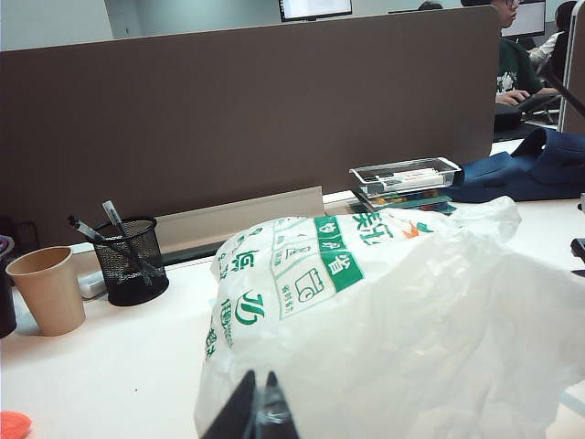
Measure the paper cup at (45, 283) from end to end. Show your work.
True span: about 10.9 cm
Endpoints: (35, 252), (63, 333)
Span in pixels = sqrt((63 - 35)^2 + (333 - 252)^2) = 86 px
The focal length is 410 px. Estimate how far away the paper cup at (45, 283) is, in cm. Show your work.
Depth = focal length * true span / span in pixels = 410 * 10.9 / 86 = 52.0 cm
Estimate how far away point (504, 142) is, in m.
1.191
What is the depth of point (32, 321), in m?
0.554
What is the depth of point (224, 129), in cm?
74.2
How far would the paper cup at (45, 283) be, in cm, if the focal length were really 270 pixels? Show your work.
Depth = focal length * true span / span in pixels = 270 * 10.9 / 86 = 34.2 cm
